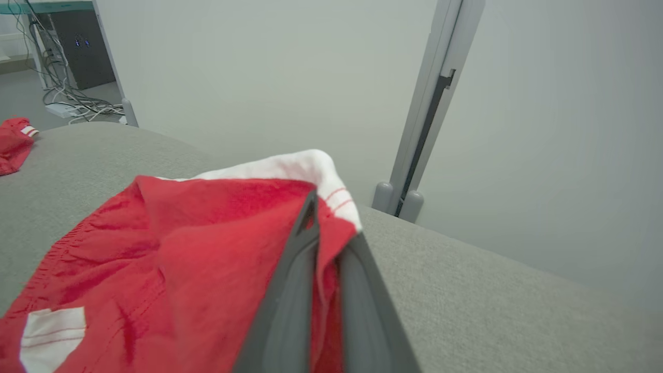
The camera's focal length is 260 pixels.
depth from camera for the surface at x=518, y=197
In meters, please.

approx. 0.475 meters

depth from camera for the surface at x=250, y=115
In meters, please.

approx. 0.668 meters

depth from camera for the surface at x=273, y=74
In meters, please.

approx. 0.577 meters

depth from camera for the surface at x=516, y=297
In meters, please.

approx. 0.233 meters

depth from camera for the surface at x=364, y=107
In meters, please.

approx. 0.521 meters

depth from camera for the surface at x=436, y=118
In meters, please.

approx. 0.474 meters

